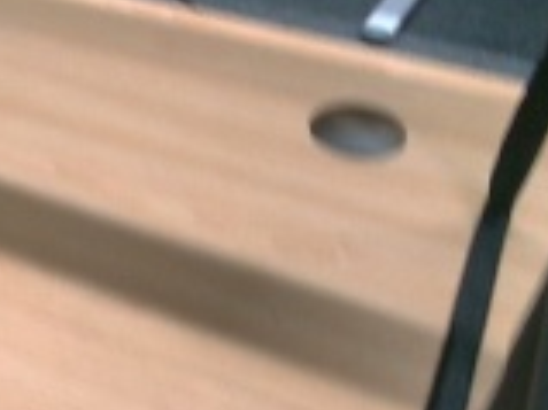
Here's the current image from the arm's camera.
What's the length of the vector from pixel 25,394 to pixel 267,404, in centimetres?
I'd say 8.6 cm.
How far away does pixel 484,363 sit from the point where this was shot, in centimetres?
29.0 cm.
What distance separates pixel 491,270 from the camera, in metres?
Maybe 0.328 m.
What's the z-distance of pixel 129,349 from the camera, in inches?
It's roughly 10.9 in from the lens.
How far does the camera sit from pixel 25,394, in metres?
Maybe 0.254 m.
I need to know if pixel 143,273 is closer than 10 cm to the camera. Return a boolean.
false
